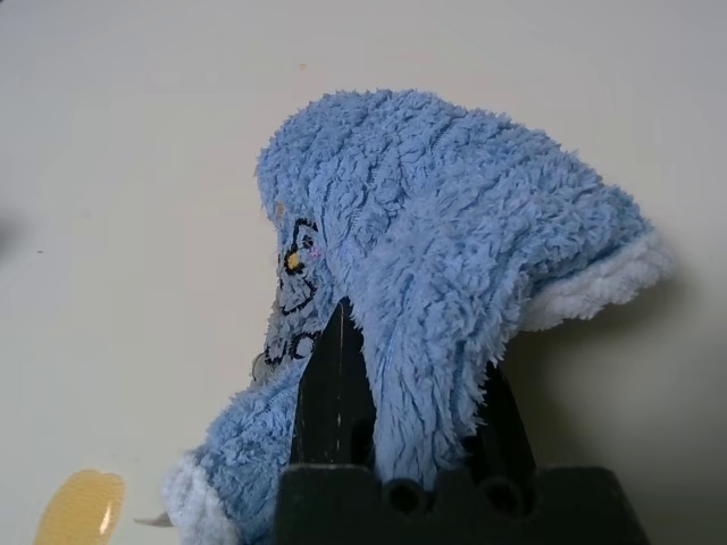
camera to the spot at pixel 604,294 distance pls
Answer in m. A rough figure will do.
0.09 m

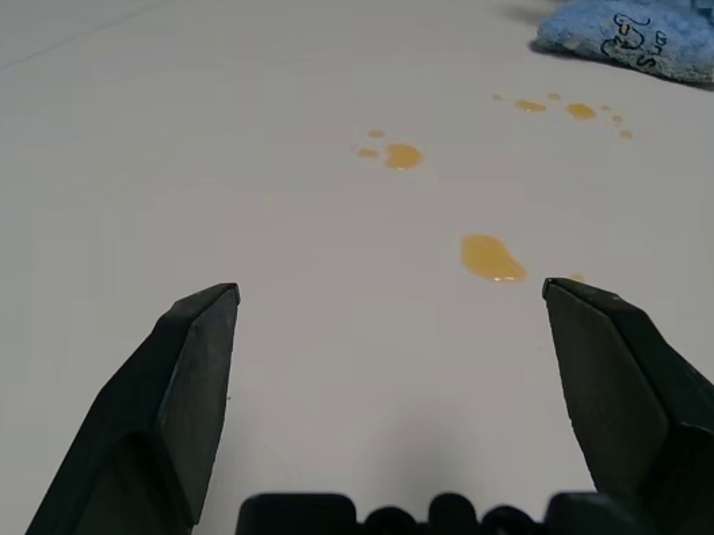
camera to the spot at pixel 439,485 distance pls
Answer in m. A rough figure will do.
0.18 m

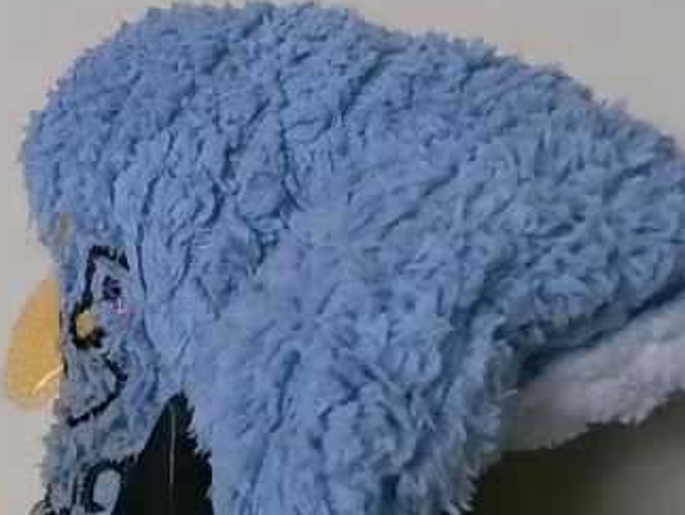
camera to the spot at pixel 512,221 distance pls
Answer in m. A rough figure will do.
0.10 m

